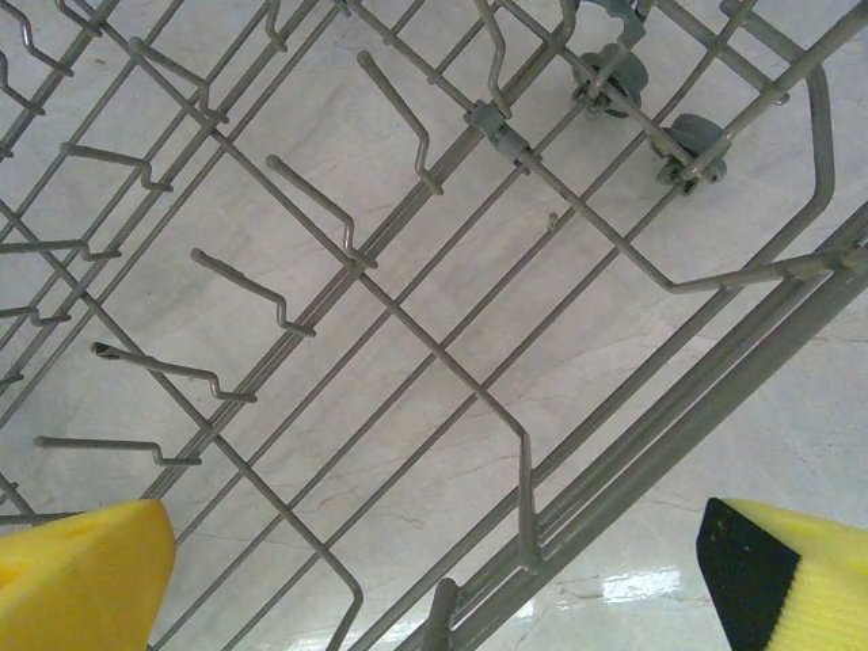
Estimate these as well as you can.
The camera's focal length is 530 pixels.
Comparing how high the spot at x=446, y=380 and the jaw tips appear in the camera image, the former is higher.
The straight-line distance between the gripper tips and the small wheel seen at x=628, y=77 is 21 centimetres.
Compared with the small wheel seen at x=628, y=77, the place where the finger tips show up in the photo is lower.
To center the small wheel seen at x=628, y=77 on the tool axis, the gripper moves 8 centimetres to the right and 7 centimetres up.
